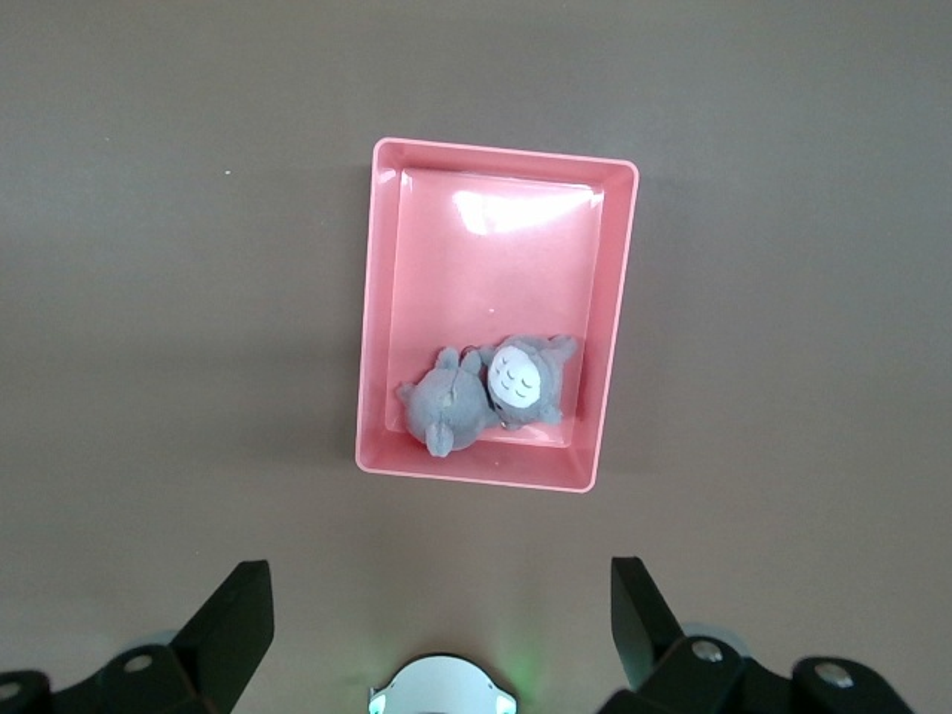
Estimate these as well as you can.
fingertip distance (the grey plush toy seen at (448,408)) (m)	0.432
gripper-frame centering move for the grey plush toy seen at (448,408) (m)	0.017 left and 0.041 down
